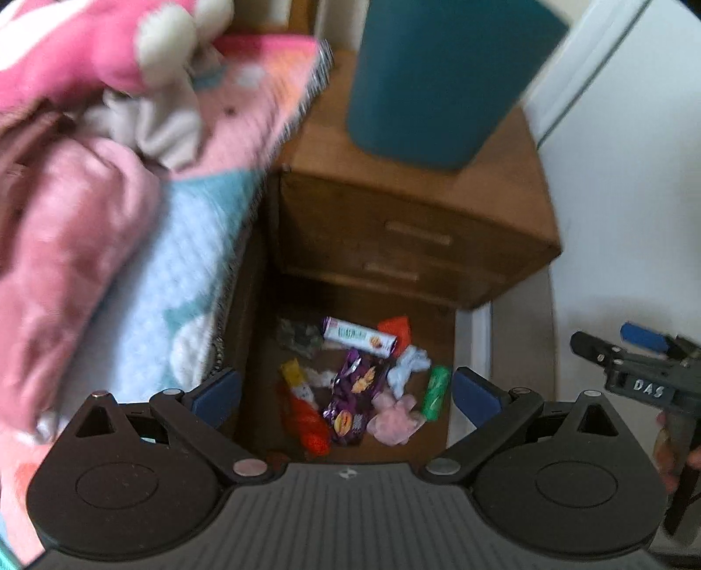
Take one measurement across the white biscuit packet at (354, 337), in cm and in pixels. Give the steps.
True span ≈ 17.5 cm
Edge pixels: (323, 328), (393, 348)
Span in the image = sqrt((393 - 323)^2 + (348 - 328)^2) = 73 px
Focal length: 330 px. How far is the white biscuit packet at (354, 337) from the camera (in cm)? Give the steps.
Distance from the camera = focal length * true span / span in the image = 330 * 17.5 / 73 = 79.1 cm
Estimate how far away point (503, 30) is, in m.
0.21
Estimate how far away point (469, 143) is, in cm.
38.0
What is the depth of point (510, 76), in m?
0.27
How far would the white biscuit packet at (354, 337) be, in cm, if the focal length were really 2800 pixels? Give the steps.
Distance from the camera = focal length * true span / span in the image = 2800 * 17.5 / 73 = 671.2 cm
